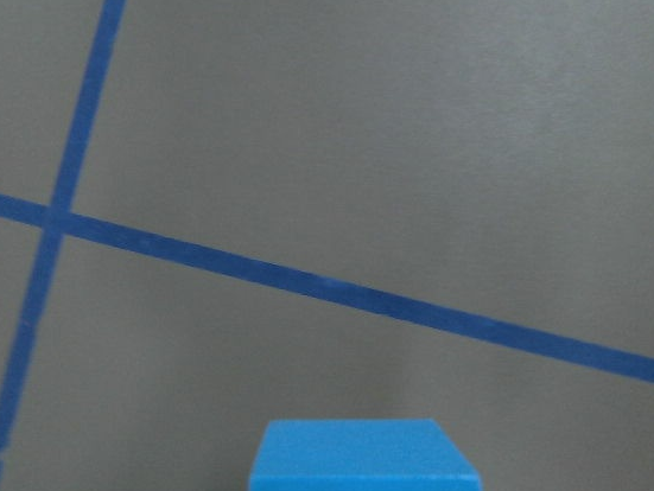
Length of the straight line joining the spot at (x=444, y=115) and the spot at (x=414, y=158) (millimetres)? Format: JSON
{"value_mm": 23}
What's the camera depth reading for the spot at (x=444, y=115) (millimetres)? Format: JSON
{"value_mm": 242}
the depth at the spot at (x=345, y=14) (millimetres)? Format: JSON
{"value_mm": 246}
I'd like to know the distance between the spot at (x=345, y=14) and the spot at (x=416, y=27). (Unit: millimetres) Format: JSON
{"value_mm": 32}
